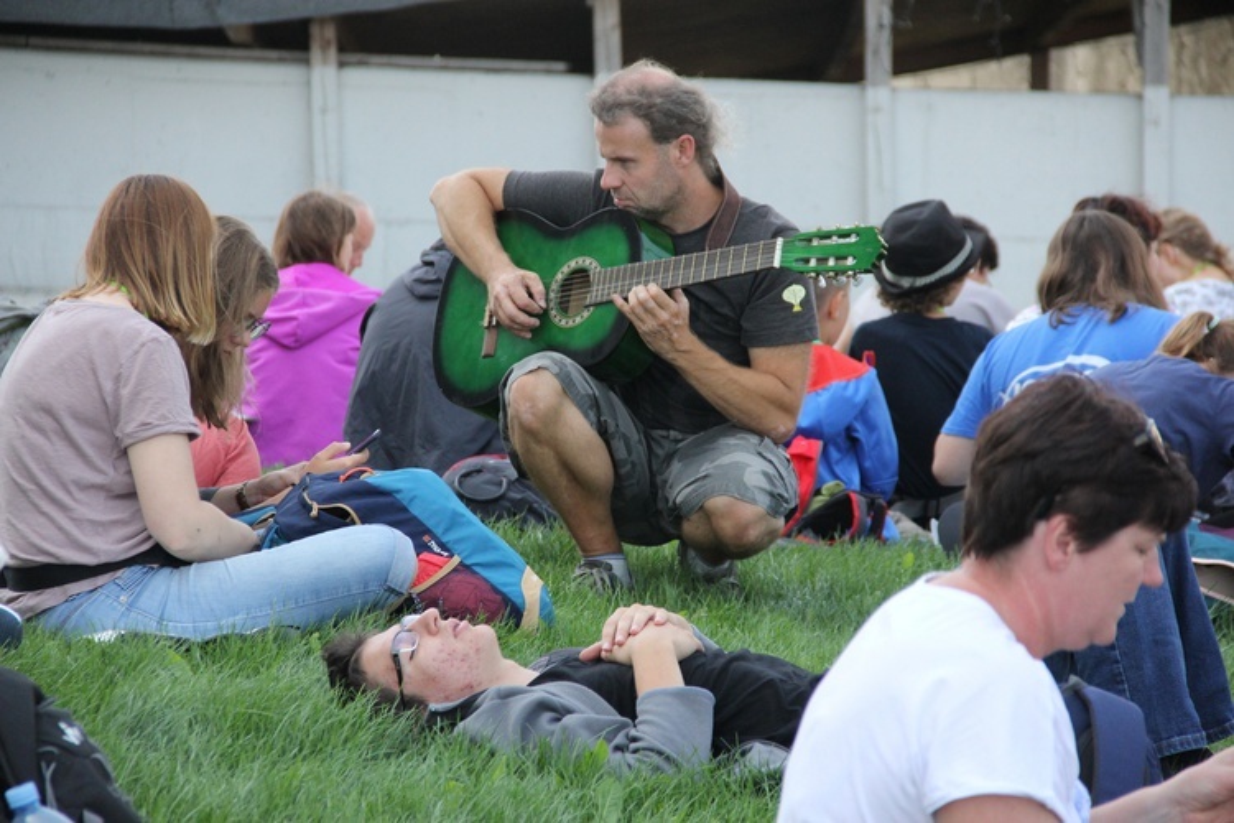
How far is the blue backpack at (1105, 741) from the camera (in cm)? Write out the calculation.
Edge pixels: (1072, 676), (1115, 798)
Physical span ≈ 22.5 cm
Apparent span = √((1115 - 1072)² + (798 - 676)²) = 129 px
Focal length ≈ 3450 px
Distance = focal length · physical span / apparent span = 3450 · 22.5 / 129 = 601.7 cm
